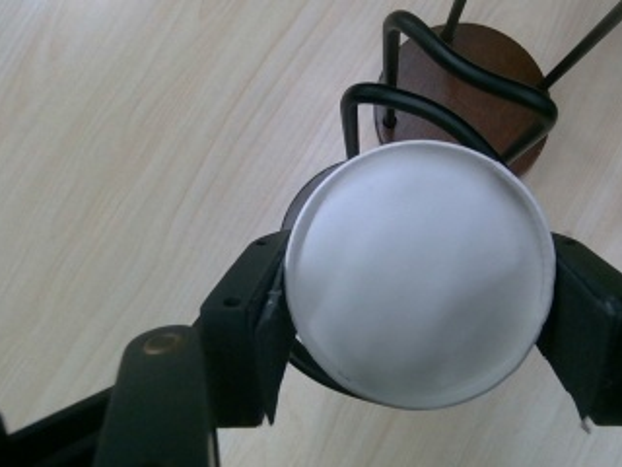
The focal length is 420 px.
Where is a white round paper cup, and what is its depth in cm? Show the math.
Position in the image: (422, 271)
Opposite edges: (299, 214), (537, 333)
Span in the image = sqrt((537 - 299)^2 + (333 - 214)^2) = 266 px
Actual span ≈ 5.3 cm
Depth = focal length * actual span / span in the image = 420 * 5.3 / 266 = 8.4 cm
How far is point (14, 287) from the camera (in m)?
0.25
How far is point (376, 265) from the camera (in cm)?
8.6
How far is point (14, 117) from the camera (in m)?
0.26
